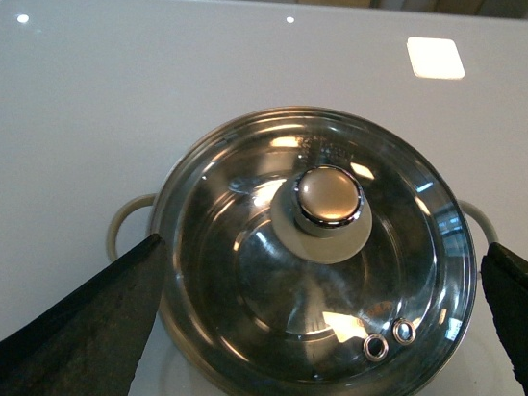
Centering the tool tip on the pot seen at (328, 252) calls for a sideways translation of two centimetres right.
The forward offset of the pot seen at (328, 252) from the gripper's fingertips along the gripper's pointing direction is eleven centimetres.
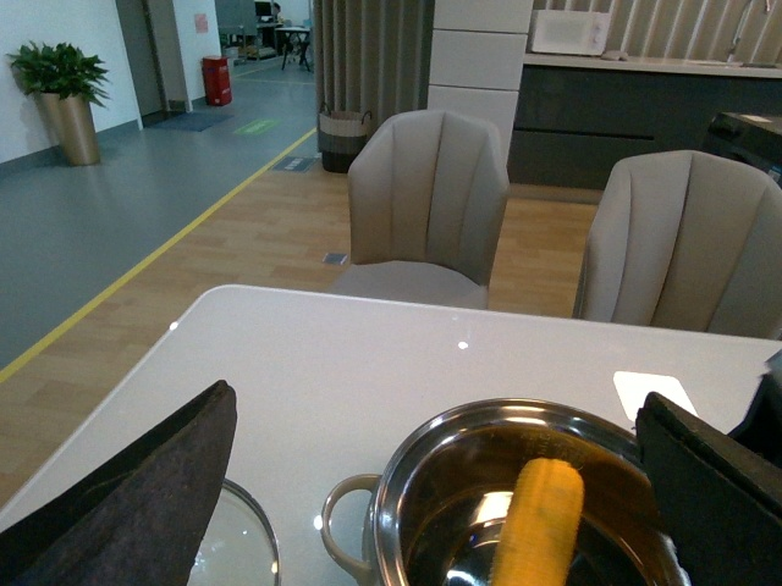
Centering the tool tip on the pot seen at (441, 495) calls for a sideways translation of three centimetres right.
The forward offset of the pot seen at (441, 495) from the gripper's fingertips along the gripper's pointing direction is eighteen centimetres.
